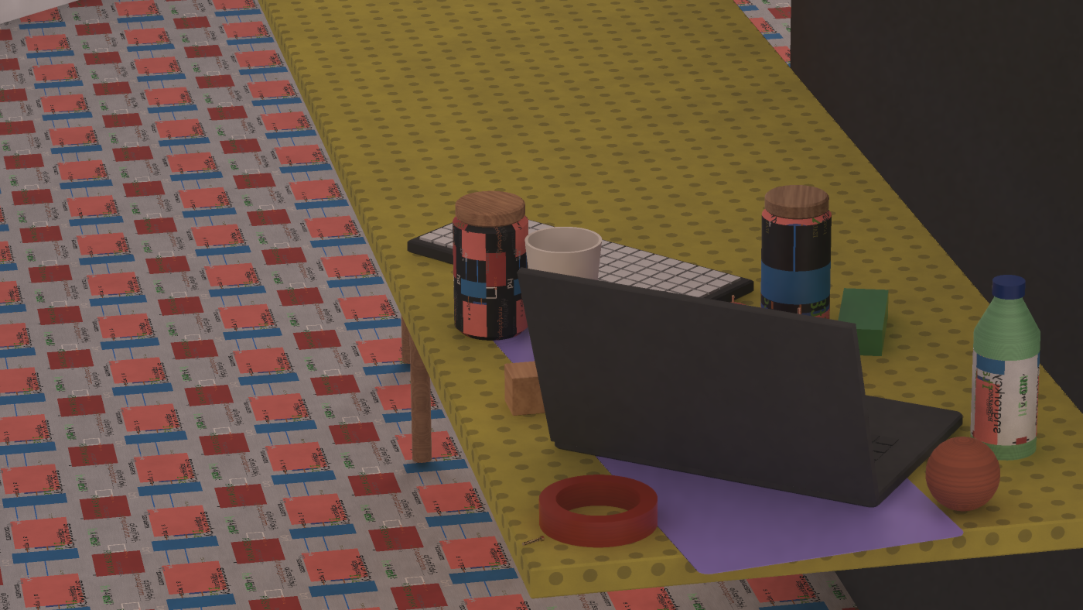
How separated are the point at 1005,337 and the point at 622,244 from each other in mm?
686

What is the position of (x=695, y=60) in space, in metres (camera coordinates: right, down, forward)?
(0.186, -0.295, 4.840)

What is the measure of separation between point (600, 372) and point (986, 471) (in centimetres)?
36.2

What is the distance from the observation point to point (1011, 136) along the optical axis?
14.483 feet

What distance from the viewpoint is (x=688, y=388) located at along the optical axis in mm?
3599

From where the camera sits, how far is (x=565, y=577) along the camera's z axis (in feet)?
11.445

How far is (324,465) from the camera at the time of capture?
5.699 meters

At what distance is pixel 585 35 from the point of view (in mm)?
4942

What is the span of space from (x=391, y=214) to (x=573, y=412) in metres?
0.708

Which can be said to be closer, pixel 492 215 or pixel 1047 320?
pixel 492 215

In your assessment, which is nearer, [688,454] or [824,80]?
[688,454]

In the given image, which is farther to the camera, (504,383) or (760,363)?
(504,383)

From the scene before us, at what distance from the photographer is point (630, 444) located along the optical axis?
12.070ft

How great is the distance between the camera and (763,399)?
356.7cm

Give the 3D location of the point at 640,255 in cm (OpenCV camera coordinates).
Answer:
(10.3, -5.2, 416.0)

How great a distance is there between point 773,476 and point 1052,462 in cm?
26.9

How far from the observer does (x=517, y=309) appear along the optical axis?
13.045ft
